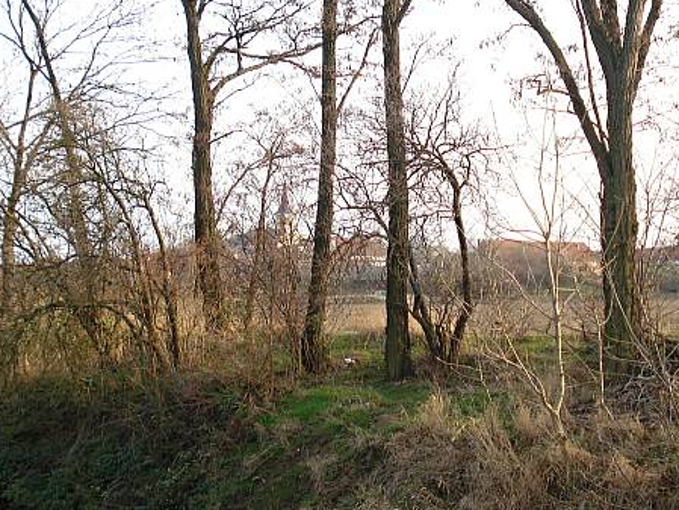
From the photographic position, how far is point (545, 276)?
1189 centimetres

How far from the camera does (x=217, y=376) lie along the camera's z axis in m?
16.4

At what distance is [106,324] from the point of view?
18.0 meters

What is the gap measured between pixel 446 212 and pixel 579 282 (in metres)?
4.25

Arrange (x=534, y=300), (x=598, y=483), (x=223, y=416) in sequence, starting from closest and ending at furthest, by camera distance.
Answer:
1. (x=598, y=483)
2. (x=534, y=300)
3. (x=223, y=416)

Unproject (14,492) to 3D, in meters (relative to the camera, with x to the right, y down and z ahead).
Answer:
(-5.29, 3.88, 17.32)

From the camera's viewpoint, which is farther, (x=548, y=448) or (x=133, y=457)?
(x=133, y=457)

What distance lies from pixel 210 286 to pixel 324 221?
221 cm

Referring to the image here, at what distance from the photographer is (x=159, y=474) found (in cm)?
1558

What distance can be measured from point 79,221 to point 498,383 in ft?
25.6

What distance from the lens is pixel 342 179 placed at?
1617 cm

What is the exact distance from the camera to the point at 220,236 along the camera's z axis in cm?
1720

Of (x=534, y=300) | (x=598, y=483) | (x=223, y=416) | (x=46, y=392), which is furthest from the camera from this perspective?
(x=46, y=392)

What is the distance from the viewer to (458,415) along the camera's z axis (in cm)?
1276

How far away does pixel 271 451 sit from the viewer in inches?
569

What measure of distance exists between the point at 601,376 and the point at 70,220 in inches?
396

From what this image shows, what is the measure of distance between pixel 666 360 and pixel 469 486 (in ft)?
8.34

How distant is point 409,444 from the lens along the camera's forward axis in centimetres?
1261

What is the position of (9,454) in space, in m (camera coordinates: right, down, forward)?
(-5.71, 3.48, 18.46)

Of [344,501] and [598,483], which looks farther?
[344,501]

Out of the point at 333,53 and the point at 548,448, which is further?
the point at 333,53

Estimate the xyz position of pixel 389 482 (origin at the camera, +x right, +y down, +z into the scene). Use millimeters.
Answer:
(595, 2701, 12258)

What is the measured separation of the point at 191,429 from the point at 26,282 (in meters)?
4.44
